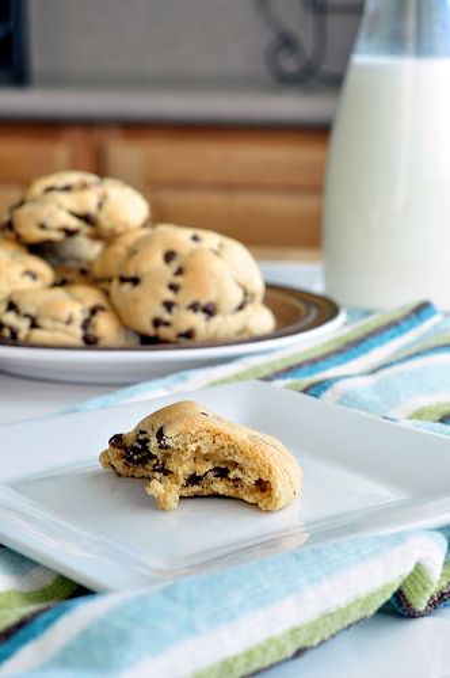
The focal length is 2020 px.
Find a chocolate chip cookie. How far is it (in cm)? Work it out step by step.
Pixel: (203, 459)
Endpoints: (109, 442), (301, 476)
Apparent span = √((301 - 109)² + (476 - 442)²) = 195 px
Physical span ≈ 6.6 cm
Depth = focal length × physical span / apparent span = 2020 × 6.6 / 195 = 68.4 cm
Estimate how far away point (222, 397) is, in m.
0.82
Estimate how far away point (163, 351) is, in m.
0.88
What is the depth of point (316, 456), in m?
0.76
